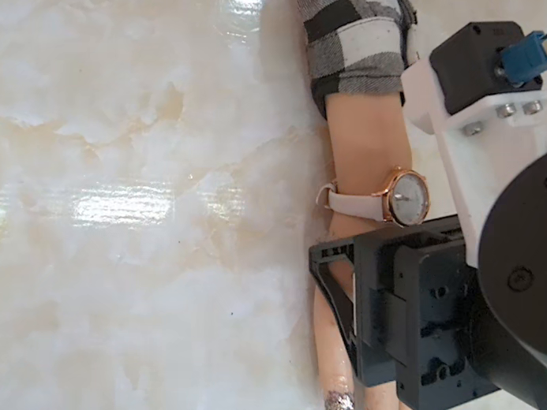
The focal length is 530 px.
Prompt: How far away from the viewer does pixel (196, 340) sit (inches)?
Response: 11.8 inches

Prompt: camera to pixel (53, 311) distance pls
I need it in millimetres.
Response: 268 millimetres

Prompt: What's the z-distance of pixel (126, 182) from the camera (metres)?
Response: 0.284 metres

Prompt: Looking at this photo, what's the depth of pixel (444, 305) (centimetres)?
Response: 22.7 centimetres

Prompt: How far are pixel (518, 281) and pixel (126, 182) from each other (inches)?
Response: 7.7 inches

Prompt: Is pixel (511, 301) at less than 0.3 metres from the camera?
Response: Yes

